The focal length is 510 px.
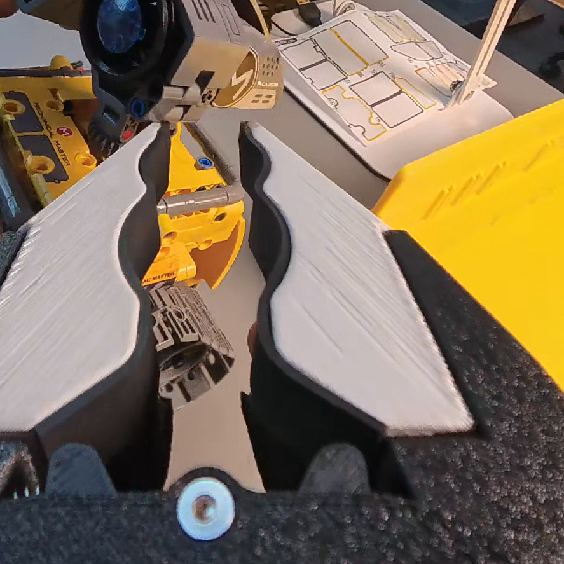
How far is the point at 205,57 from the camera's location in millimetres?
123

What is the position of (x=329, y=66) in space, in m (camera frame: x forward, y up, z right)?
(0.416, 0.185, 0.039)

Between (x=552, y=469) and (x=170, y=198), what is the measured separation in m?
0.126

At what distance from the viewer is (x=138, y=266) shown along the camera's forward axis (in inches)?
4.10

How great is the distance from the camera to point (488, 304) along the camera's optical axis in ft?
1.115

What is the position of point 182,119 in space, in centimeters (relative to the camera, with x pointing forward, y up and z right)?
(14.0, 4.8, -2.9)

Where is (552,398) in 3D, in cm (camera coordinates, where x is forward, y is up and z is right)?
(7.6, -1.4, 3.4)

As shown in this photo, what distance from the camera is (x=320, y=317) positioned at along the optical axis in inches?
3.21

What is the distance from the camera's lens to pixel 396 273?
0.091 m

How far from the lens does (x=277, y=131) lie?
0.382 meters

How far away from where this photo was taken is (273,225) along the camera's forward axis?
0.101m

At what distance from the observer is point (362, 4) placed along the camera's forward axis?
51.3 centimetres

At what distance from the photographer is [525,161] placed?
1.057 ft
